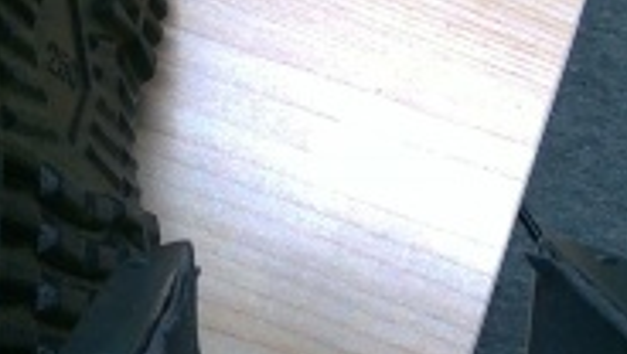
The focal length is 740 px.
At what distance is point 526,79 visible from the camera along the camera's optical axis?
0.207 m

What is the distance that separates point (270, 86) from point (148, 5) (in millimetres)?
39

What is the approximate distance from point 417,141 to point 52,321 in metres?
0.112

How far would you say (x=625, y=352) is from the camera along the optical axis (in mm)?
76

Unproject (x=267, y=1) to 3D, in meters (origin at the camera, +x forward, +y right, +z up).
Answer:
(0.213, -0.013, 0.049)

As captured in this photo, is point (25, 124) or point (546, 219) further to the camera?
point (546, 219)

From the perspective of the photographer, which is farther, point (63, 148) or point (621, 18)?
point (621, 18)

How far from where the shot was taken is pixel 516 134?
0.201 meters

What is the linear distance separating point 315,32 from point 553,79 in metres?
0.067

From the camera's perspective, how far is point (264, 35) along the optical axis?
0.209 m

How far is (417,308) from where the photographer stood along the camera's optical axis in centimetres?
18.2

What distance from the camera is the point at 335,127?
0.654 ft

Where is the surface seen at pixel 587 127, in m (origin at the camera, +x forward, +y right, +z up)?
(0.953, 0.348, 0.061)

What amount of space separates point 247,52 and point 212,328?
3.01 inches

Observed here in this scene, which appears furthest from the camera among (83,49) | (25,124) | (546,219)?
(546,219)

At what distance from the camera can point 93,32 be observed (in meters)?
0.158

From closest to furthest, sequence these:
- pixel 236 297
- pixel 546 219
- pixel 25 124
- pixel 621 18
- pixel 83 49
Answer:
pixel 25 124 < pixel 83 49 < pixel 236 297 < pixel 546 219 < pixel 621 18

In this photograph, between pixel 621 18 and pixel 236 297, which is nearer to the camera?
pixel 236 297

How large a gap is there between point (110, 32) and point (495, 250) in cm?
10.7

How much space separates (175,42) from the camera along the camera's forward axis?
207mm

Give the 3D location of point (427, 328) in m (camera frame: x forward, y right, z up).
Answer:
(0.180, 0.028, -0.037)

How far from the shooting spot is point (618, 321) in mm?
79

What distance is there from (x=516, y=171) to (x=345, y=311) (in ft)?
0.193
